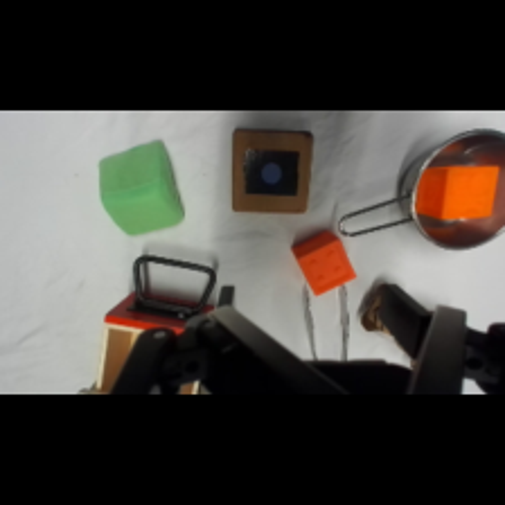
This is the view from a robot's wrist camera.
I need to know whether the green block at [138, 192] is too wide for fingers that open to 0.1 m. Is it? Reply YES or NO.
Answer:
NO.
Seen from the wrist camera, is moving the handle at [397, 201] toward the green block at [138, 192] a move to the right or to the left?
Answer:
Left.
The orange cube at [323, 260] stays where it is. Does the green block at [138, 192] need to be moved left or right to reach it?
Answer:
Right.
